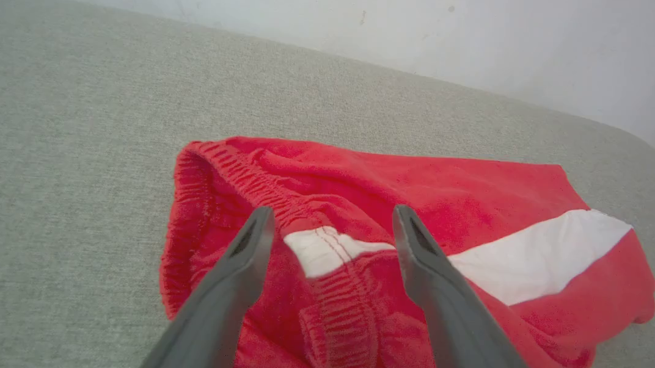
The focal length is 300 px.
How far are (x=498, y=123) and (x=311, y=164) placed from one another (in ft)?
0.869

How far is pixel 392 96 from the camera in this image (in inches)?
11.89

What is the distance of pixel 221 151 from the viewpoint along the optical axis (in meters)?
0.143

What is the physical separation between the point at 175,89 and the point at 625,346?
36.2 centimetres

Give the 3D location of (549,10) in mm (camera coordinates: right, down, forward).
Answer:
(343, -270, 426)

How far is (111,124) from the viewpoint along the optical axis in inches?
7.56

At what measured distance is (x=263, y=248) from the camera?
0.091 meters

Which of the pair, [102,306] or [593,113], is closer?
[102,306]

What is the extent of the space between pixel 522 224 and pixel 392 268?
124mm

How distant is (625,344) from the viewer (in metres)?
0.186

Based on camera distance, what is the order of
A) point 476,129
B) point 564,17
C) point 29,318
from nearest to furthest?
1. point 29,318
2. point 476,129
3. point 564,17

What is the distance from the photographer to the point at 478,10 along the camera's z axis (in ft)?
1.406

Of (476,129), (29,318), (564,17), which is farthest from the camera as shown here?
(564,17)

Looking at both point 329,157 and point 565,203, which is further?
point 565,203

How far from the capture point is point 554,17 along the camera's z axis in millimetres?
435

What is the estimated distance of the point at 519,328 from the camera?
0.121 metres

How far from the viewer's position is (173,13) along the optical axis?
0.430m

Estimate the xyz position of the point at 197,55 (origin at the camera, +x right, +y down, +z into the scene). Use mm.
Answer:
(-113, -112, 263)

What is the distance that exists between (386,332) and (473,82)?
0.552 meters

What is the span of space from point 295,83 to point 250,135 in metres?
0.085

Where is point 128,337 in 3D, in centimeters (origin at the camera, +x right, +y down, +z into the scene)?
(-8.2, 6.4, 13.0)

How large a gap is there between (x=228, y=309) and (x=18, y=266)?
132 mm

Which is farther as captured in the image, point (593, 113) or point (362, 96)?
point (593, 113)
